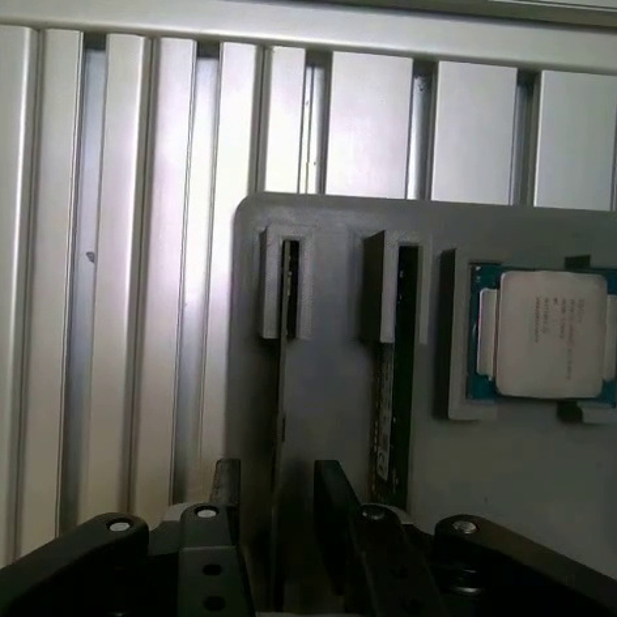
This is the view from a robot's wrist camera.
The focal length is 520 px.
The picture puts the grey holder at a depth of 18.5 centimetres.
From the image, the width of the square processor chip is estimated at 5.1 centimetres.
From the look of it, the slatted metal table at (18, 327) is 18.5 centimetres from the camera.
